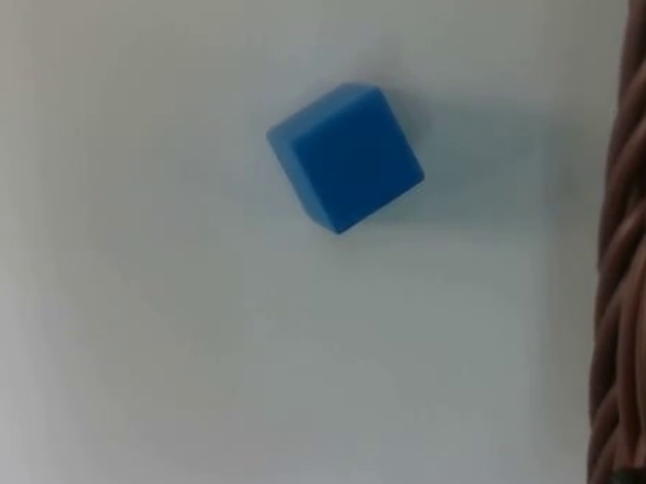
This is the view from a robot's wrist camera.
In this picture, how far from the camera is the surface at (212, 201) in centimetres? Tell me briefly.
Maybe 25.7 cm.
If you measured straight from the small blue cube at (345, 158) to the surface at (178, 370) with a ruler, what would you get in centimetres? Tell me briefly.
The distance is about 8.2 cm.
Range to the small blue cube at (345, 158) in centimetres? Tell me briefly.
The depth is 23.8 cm.
